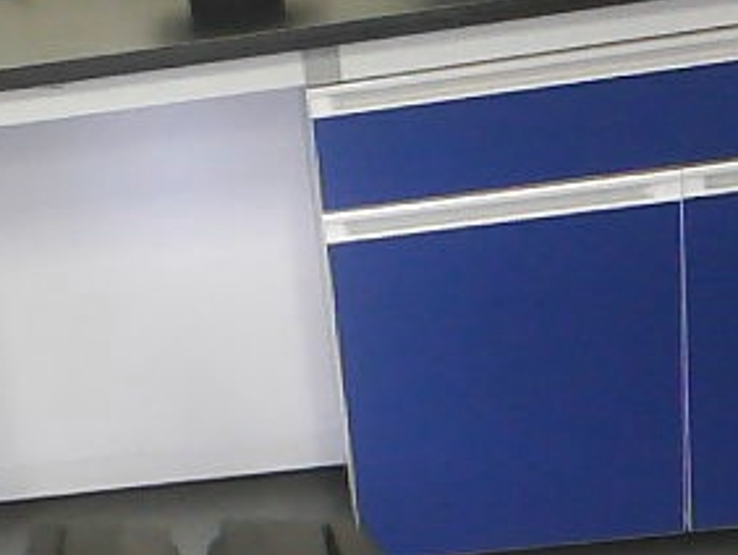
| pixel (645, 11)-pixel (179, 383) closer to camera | pixel (645, 11) |
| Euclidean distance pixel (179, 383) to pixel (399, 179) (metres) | 0.62 |
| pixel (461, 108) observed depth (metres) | 1.43 |
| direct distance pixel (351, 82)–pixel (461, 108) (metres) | 0.12 |
